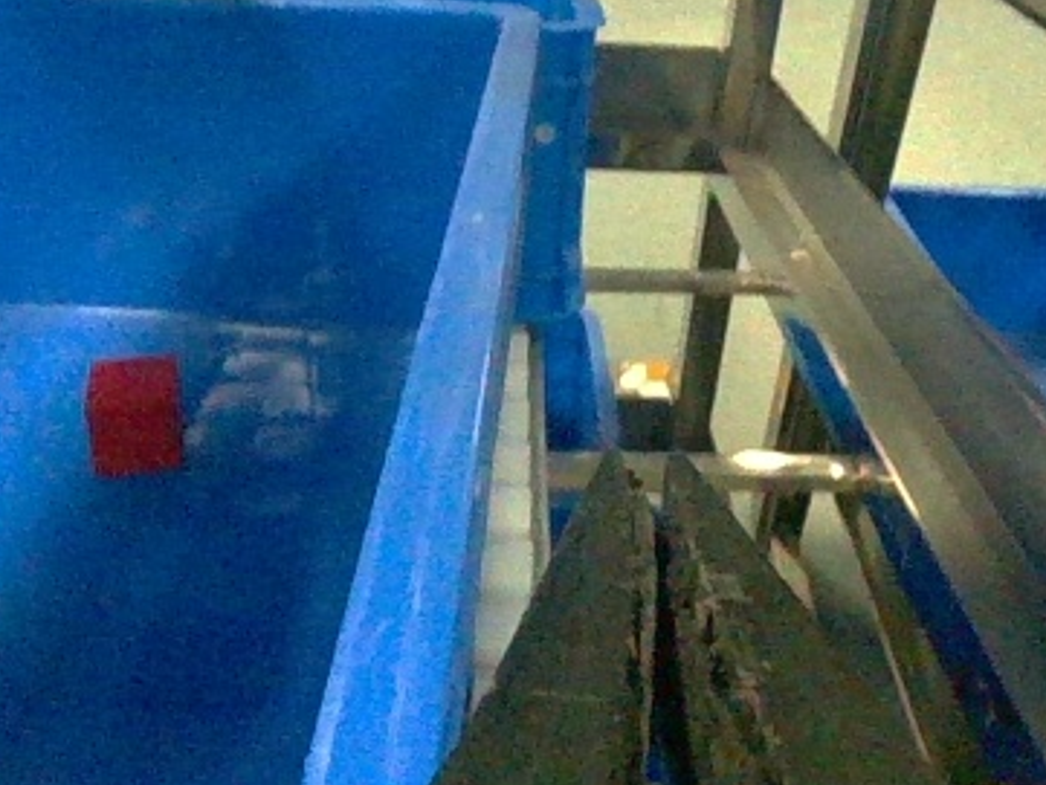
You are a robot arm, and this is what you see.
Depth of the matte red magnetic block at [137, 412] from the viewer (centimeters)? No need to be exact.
That's 47cm.
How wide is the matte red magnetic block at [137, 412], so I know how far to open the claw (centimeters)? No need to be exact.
Around 4cm across.
